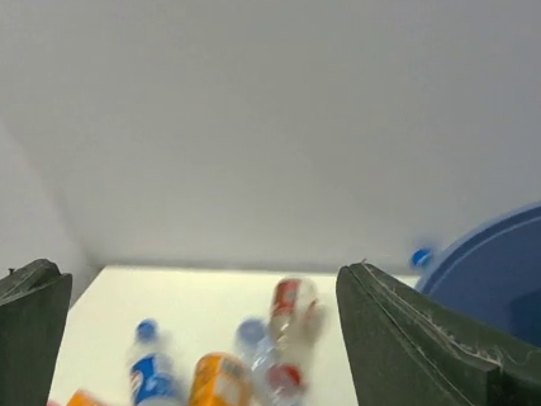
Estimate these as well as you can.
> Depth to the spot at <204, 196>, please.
0.831 metres
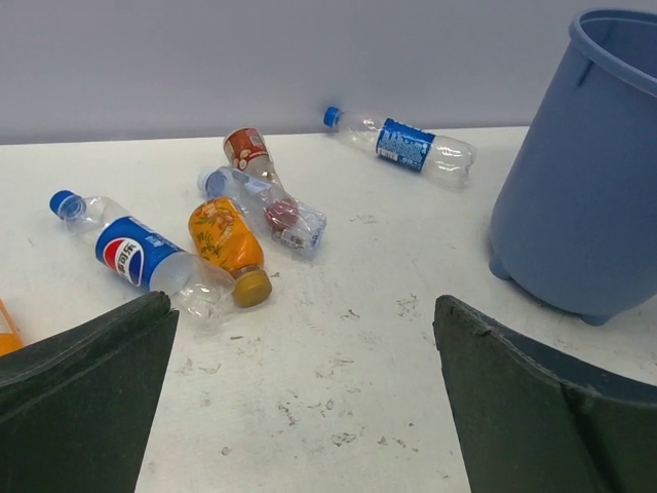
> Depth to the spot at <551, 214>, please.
0.457 metres
